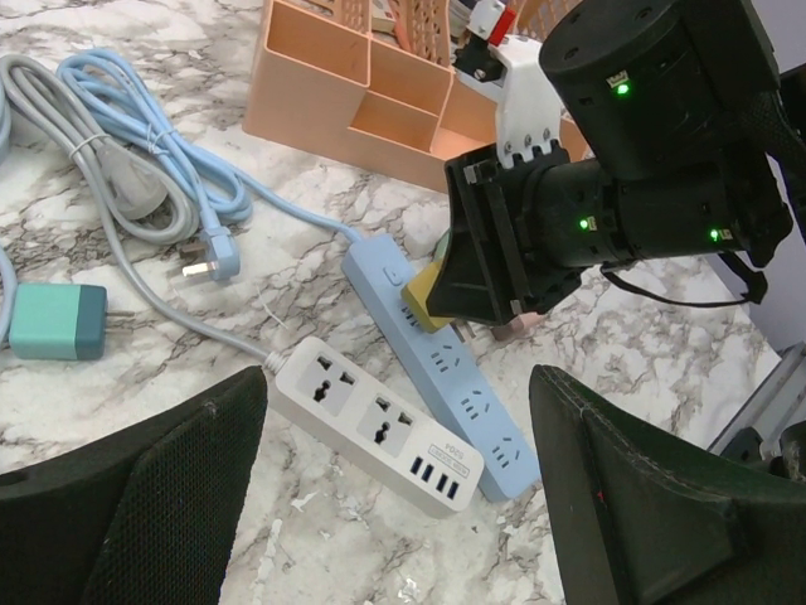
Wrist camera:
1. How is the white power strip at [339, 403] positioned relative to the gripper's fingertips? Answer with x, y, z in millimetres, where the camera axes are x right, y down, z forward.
[-49, 45, 216]
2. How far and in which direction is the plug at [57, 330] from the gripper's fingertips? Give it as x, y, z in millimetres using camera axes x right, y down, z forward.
[-203, -6, 160]
